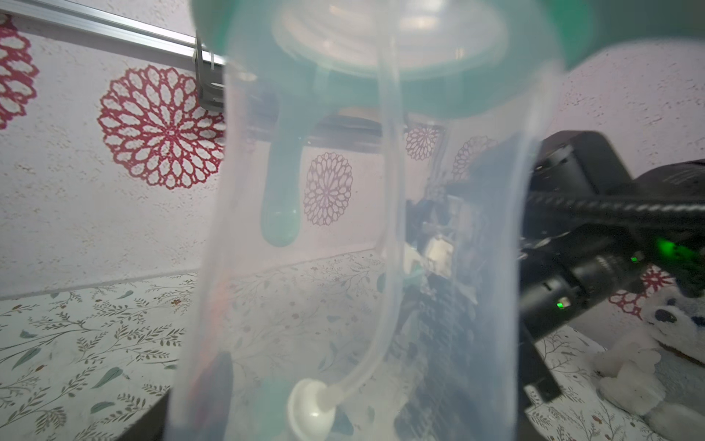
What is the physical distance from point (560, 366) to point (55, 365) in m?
0.849

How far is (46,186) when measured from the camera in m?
0.412

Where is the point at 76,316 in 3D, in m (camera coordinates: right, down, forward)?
(-0.425, 0.153, 0.403)

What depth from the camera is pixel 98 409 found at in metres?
0.299

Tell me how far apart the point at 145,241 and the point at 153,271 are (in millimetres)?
69

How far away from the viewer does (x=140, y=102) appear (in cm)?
43.4

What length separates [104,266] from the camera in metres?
0.491

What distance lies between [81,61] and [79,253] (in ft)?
1.032

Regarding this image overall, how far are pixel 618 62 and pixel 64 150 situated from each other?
1145 millimetres

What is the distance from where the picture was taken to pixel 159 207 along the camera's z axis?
500 millimetres

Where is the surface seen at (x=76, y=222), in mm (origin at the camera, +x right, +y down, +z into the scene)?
(-468, 9, 446)

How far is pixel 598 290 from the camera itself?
0.170 meters

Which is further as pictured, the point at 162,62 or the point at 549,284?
the point at 162,62

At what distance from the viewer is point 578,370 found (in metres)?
0.485

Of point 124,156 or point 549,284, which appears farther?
point 124,156

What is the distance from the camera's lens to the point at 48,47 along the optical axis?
0.367 m

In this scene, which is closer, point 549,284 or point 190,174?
point 549,284

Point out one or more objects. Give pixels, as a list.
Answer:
- white round weight (311,408)
